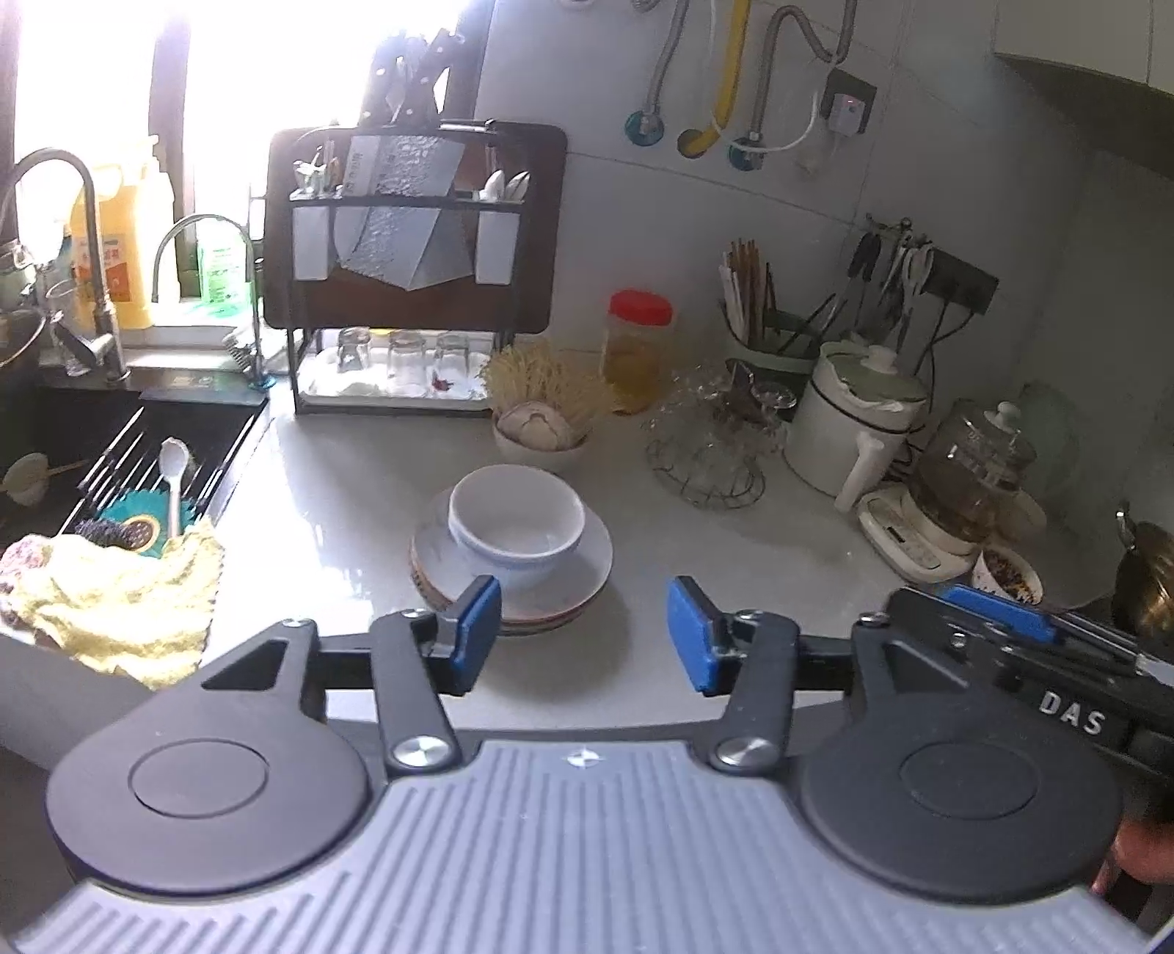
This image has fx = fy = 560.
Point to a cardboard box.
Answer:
not found
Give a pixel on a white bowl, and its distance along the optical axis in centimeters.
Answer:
(518,525), 52.6 cm
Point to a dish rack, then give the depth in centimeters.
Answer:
(411,201), 54.6 cm
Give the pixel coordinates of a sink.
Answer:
(147,456)
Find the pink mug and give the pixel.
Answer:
no pink mug in view
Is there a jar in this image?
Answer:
yes
